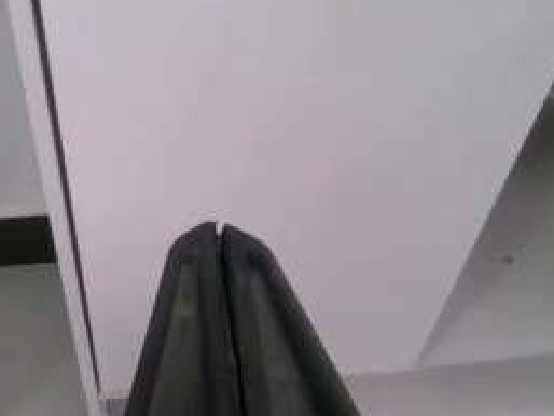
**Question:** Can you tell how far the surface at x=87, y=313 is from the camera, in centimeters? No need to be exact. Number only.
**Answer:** 39

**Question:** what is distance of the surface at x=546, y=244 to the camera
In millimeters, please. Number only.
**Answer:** 584

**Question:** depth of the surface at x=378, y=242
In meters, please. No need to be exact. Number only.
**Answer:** 0.39

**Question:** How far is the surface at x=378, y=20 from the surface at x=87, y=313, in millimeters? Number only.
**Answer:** 224

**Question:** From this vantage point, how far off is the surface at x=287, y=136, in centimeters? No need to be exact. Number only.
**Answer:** 32

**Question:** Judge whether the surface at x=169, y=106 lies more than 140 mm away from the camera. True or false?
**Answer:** true

